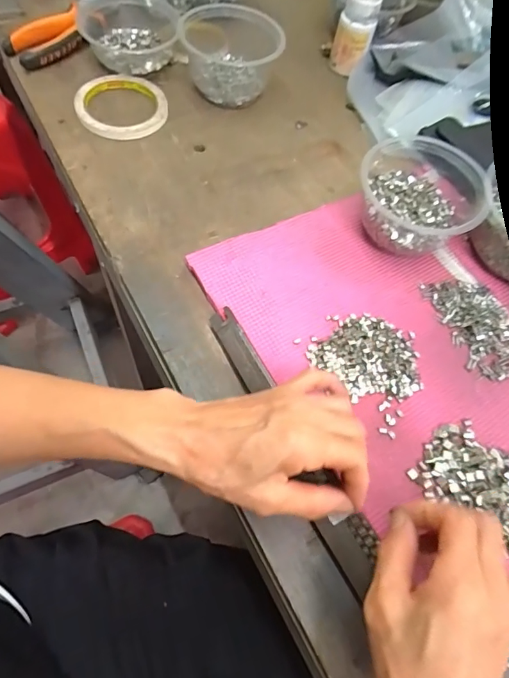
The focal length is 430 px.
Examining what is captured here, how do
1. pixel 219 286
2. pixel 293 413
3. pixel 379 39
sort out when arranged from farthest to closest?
pixel 379 39 → pixel 219 286 → pixel 293 413

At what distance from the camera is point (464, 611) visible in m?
0.21

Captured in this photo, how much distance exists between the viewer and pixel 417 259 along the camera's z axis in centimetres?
41.7

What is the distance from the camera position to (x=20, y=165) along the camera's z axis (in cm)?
93.3

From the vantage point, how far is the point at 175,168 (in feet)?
1.50

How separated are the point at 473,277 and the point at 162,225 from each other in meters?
0.31

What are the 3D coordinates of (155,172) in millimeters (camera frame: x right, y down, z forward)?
(-104, -174, 453)

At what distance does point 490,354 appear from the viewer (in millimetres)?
377

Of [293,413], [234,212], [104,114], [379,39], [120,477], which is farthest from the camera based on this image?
[120,477]

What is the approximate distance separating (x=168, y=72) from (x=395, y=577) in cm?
55.9

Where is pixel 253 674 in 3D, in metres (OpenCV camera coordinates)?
(-0.001, 0.314, 0.405)

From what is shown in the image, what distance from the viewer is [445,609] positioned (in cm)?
21.0

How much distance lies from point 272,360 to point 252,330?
3.1cm

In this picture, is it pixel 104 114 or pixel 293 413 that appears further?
pixel 104 114

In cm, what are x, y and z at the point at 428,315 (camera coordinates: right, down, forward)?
(15.8, -2.1, 39.2)

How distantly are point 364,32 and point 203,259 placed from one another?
363 millimetres

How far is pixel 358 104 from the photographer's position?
1.720 ft

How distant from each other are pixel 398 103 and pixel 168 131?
28.1cm

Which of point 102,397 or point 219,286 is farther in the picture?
point 219,286

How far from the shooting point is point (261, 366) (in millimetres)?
340

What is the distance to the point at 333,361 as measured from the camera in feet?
1.17

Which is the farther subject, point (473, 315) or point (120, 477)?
point (120, 477)

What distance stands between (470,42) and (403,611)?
684 mm
